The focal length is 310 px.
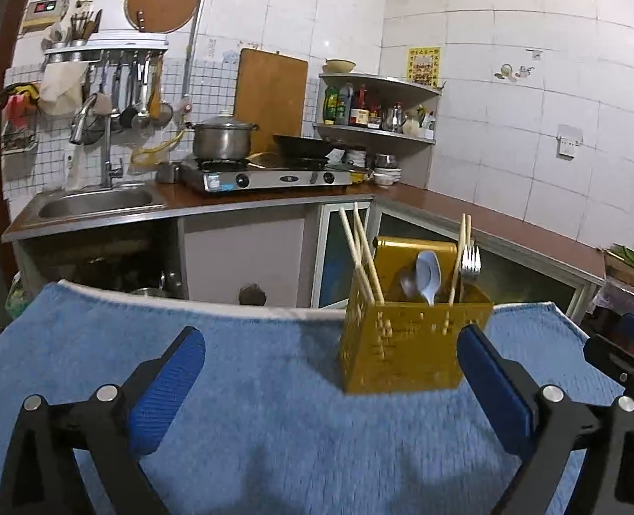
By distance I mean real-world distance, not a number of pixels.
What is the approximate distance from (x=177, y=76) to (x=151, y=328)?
1.294 meters

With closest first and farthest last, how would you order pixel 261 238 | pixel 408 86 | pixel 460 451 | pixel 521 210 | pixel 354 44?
pixel 460 451 < pixel 261 238 < pixel 521 210 < pixel 408 86 < pixel 354 44

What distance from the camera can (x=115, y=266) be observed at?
1.048 metres

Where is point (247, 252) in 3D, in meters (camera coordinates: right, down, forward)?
(-0.275, -0.021, 1.207)

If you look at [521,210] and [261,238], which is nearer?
[261,238]

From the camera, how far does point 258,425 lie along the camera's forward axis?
0.277 metres

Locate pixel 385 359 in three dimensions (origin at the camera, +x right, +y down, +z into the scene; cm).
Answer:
(7.3, 11.0, 31.4)

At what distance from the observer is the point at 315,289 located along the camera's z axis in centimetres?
144.3

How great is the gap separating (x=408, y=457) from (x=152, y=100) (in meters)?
1.475

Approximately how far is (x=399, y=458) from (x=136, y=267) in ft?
4.114

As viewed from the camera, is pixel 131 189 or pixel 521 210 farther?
pixel 521 210

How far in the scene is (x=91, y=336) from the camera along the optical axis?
33.3 cm

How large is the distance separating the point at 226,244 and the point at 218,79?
34.08 inches

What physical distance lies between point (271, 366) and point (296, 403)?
65 mm

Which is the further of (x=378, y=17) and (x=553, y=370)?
(x=378, y=17)

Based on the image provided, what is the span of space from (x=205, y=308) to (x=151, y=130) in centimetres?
116.0

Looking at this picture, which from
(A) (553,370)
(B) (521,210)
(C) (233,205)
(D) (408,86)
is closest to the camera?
(A) (553,370)

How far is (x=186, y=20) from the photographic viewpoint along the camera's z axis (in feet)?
3.408

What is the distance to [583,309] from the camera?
757 mm

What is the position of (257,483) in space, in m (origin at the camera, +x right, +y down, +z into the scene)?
(-0.054, 0.199, 0.214)

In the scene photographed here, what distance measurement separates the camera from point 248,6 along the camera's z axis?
3.935 feet

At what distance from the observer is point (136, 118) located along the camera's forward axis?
103.5cm

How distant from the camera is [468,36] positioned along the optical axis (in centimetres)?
133.3
